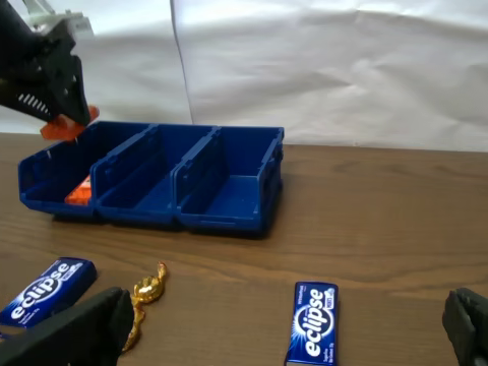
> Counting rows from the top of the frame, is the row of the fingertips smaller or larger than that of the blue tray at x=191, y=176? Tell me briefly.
The row number is larger for the fingertips.
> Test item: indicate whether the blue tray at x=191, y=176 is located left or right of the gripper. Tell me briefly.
Pretty sure it's left.
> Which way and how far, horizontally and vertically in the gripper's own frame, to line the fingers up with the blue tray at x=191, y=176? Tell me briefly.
Shift 12.6 cm to the left and 10.4 cm down.
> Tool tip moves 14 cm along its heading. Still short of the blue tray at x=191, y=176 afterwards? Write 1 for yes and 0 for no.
1
